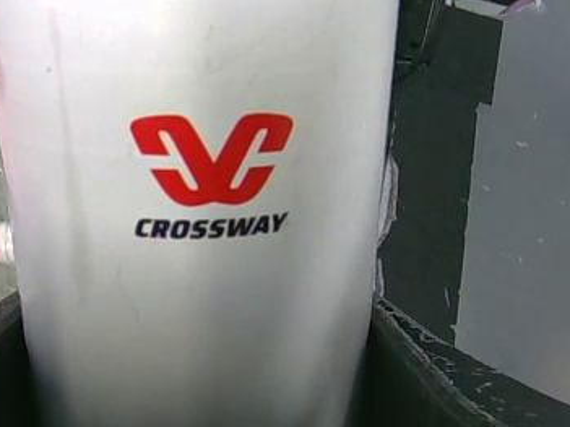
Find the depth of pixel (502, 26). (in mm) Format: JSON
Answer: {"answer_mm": 440}
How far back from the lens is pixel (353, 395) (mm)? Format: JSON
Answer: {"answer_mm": 114}
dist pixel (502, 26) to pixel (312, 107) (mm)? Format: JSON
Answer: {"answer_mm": 400}
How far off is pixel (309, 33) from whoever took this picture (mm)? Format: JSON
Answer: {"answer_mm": 79}
